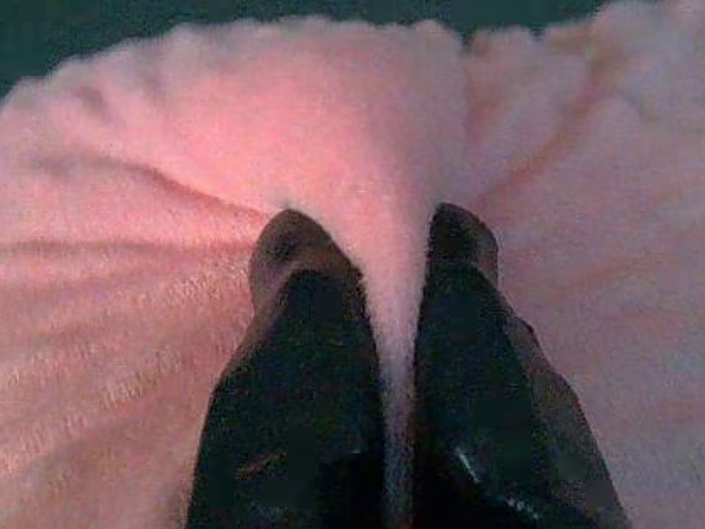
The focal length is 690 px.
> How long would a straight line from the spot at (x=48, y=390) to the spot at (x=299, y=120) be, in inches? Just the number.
2.2
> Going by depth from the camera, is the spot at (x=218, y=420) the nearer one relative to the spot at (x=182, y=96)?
Yes
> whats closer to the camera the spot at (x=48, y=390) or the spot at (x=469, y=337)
spot at (x=469, y=337)
